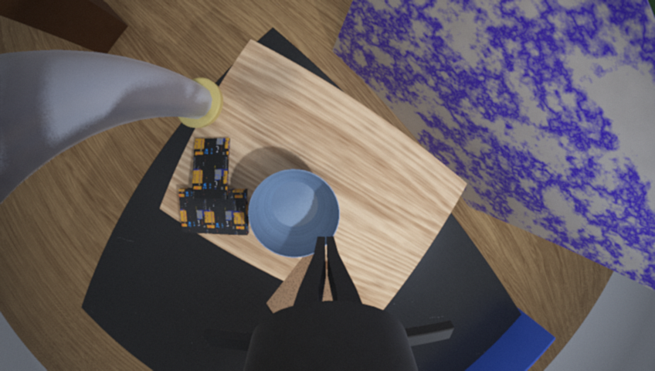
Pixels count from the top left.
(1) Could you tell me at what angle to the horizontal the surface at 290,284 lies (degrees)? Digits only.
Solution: 48
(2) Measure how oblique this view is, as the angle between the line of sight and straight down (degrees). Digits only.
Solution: 12
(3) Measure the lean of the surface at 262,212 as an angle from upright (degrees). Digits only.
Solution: 27
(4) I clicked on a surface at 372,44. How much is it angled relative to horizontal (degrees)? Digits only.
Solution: 90
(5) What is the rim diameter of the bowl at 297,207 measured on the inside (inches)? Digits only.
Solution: 5.4
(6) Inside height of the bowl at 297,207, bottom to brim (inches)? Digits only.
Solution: 2.8
